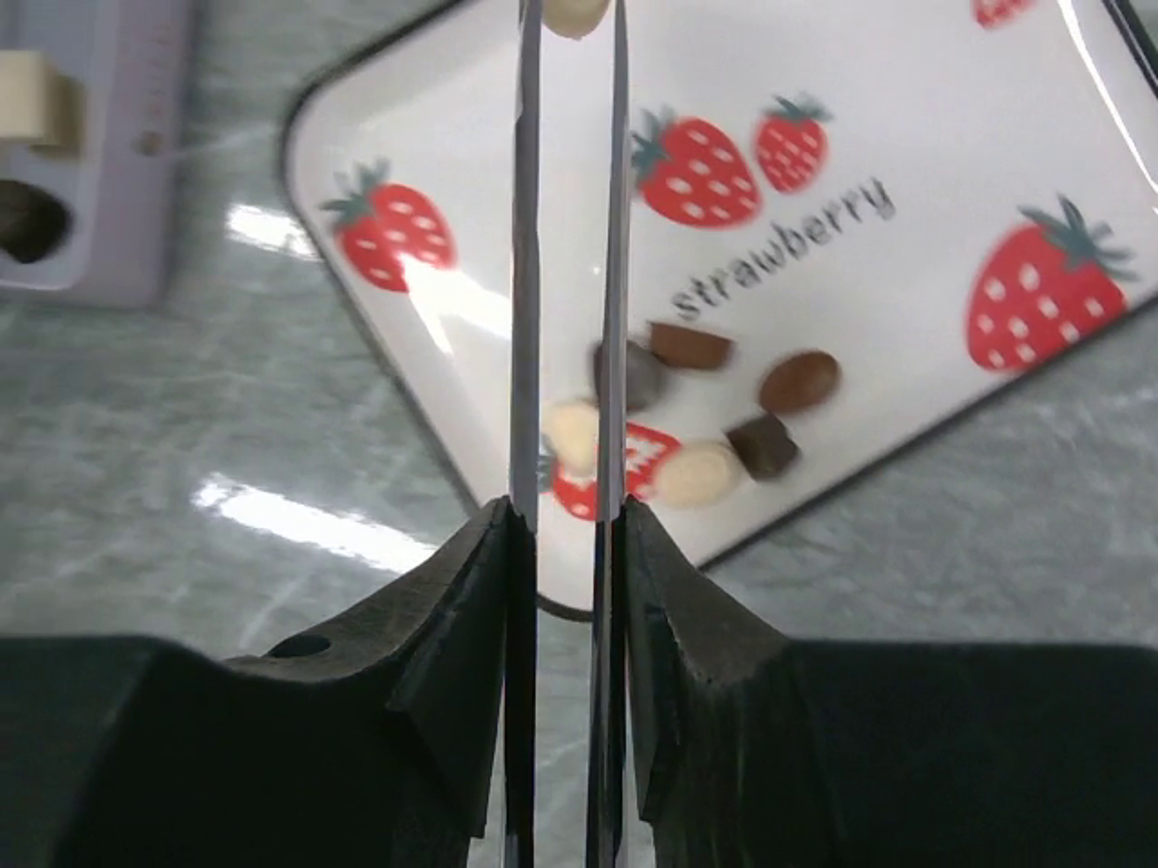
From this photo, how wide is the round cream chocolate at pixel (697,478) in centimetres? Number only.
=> 3.7
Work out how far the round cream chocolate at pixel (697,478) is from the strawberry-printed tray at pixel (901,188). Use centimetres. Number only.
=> 16.0
